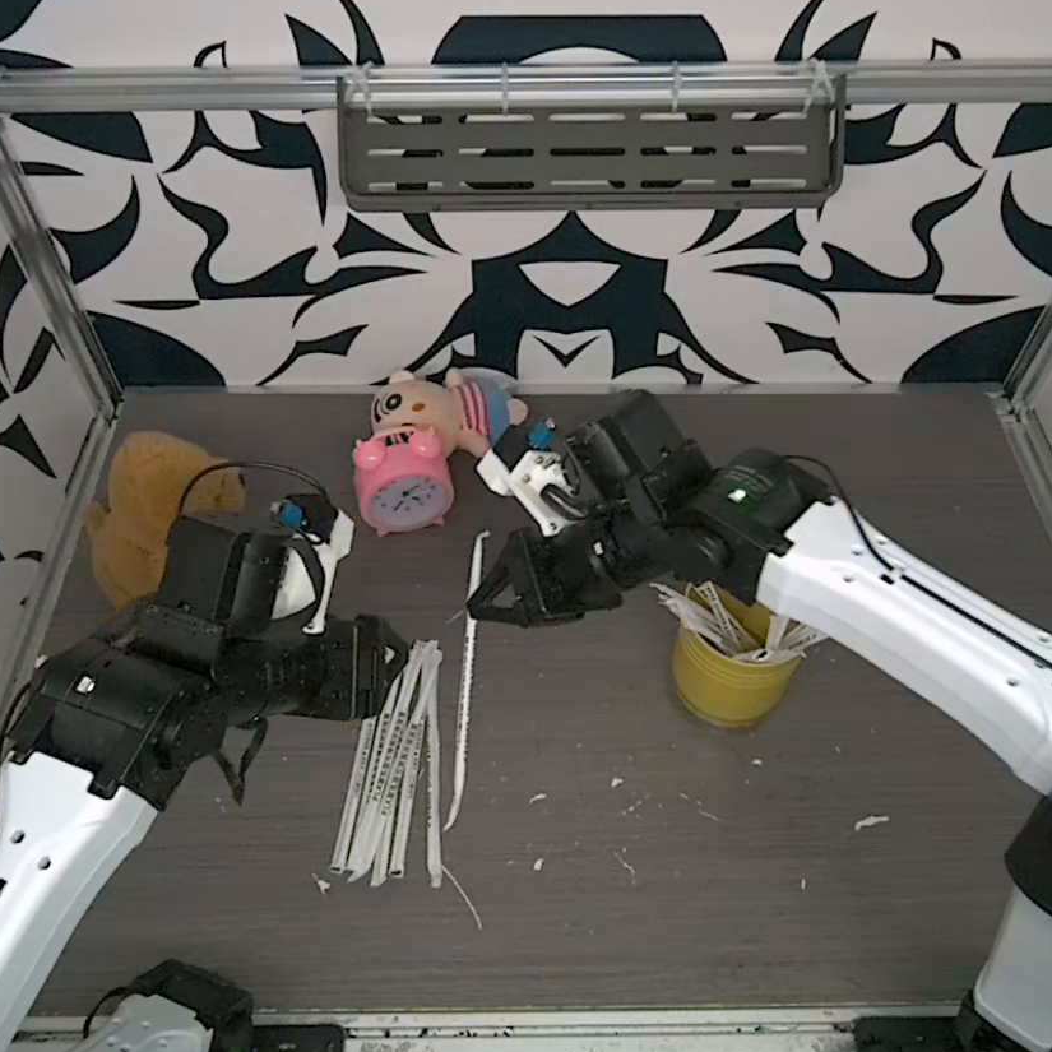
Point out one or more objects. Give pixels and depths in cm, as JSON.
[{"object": "pink alarm clock", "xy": [403, 476], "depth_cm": 104.3}]
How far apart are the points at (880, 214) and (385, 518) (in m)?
0.65
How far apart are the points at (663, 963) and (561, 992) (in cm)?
9.0
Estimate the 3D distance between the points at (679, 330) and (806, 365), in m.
0.18
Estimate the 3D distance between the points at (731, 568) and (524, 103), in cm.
57.7
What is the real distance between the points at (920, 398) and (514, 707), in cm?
68.9
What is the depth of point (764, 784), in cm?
91.5
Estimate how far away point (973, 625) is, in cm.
49.8
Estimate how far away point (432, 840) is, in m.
0.87
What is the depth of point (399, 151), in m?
1.02
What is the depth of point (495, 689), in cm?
96.8
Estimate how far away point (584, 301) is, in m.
1.17
